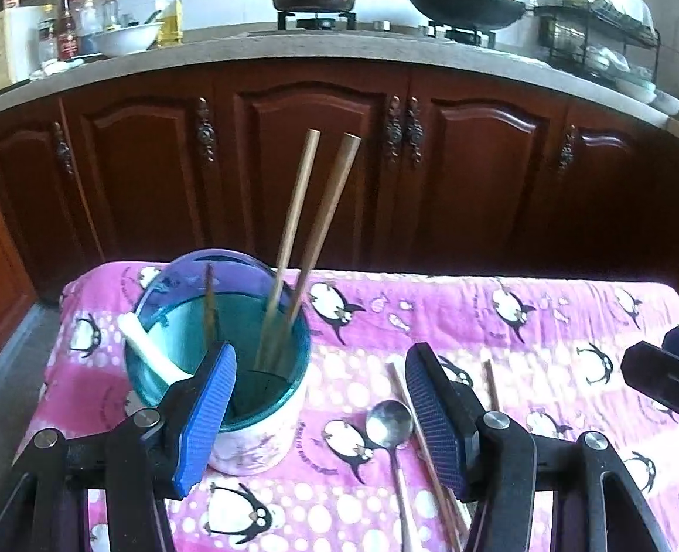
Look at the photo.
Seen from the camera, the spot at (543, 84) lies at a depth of 610 mm.
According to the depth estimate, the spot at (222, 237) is 856 mm from the camera.
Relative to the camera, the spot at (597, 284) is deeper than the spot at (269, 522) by 158 mm.
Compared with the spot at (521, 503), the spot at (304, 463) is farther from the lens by 213 mm.
